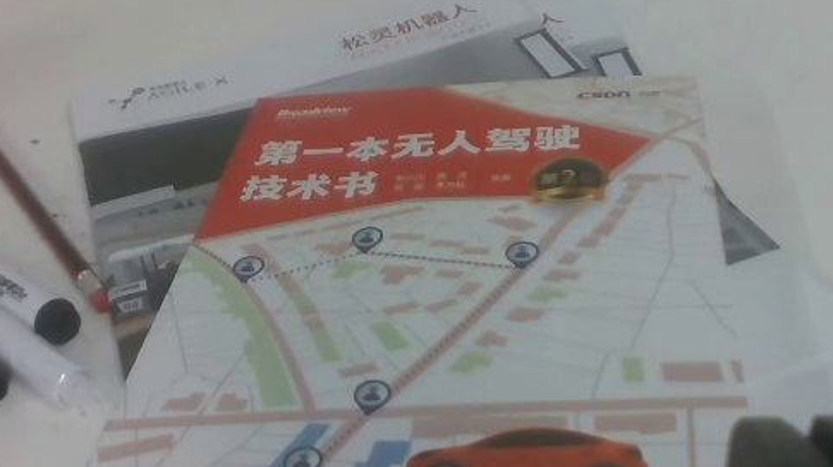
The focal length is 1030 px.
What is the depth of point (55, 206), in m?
0.42
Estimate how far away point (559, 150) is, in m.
0.37
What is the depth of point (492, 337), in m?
0.30
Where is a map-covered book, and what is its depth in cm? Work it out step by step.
Pixel: (409, 457)
Endpoints: (139, 356), (746, 401)
Apparent span = sqrt((746 - 139)^2 + (401 - 356)^2) = 609 px
True span ≈ 17.8 cm
Depth = focal length * true span / apparent span = 1030 * 17.8 / 609 = 30.1 cm
